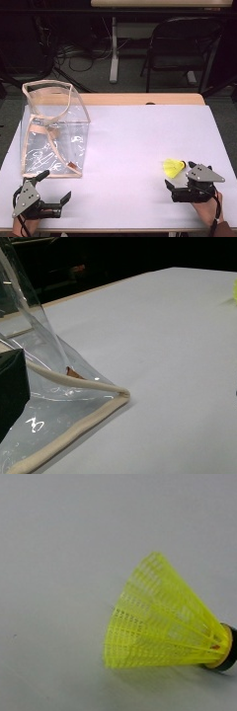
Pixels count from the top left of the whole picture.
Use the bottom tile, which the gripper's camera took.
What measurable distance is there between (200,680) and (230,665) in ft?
0.07

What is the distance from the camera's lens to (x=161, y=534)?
0.25 metres

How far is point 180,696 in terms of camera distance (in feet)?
0.52

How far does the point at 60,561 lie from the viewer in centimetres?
21.0

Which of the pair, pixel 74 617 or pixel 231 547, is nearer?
pixel 74 617

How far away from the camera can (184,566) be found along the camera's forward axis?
228 millimetres

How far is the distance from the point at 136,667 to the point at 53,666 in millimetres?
47

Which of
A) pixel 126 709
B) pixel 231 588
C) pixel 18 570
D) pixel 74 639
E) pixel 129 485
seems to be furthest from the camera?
pixel 129 485

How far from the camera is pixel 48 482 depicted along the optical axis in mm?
279

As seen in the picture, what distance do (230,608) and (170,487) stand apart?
166mm

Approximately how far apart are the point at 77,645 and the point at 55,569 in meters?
0.07

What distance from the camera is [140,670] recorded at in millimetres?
163

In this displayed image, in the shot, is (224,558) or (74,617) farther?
(224,558)

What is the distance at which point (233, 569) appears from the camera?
0.777 ft

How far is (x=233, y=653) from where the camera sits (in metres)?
0.15

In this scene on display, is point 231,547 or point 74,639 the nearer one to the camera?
point 74,639

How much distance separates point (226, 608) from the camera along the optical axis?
20.7 centimetres

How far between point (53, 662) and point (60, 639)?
0.01 meters

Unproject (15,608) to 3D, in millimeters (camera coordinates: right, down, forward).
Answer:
(-66, 10, 176)

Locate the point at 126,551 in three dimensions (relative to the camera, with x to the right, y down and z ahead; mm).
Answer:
(6, -34, 229)

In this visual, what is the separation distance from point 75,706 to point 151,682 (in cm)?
4.3

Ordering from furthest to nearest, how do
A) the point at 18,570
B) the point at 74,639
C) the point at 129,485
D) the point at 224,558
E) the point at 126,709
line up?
the point at 129,485, the point at 224,558, the point at 18,570, the point at 74,639, the point at 126,709

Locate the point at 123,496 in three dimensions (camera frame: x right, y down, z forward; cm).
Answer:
(0.5, -9.7, 28.3)
